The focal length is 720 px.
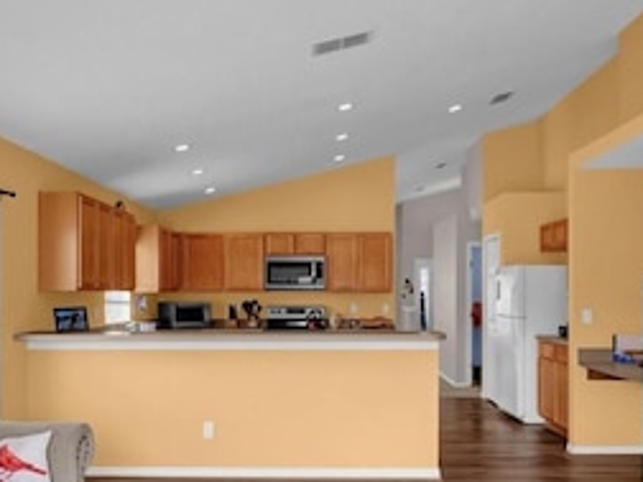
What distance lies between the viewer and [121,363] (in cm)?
532

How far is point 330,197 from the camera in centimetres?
874

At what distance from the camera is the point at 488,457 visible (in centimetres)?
600

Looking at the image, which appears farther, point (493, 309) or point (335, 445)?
point (493, 309)

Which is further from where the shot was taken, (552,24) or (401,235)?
(401,235)

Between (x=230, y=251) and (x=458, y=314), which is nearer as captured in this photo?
(x=230, y=251)

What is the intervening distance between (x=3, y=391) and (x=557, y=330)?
5535mm

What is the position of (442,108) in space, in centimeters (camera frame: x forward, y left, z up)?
(674, -109, 116)

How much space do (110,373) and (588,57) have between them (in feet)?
15.2

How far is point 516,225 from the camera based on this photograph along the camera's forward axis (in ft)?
26.8

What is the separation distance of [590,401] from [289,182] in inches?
167

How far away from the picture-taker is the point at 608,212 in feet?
21.9

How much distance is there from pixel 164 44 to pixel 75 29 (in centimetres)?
52

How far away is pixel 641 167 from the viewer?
6557 millimetres

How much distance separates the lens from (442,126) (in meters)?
7.58

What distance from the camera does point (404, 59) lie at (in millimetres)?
5027

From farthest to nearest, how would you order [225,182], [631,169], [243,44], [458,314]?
[458,314] > [225,182] > [631,169] > [243,44]

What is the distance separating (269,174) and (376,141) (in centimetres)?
124

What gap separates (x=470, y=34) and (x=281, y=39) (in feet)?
4.66

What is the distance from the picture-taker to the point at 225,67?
14.2 ft

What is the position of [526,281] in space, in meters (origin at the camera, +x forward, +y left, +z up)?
(7.81, -2.20, -0.47)

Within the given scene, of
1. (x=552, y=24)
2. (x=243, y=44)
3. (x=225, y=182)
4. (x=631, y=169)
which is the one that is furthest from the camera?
(x=225, y=182)

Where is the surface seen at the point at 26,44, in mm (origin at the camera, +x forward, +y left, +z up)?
(3441, 1365, 887)
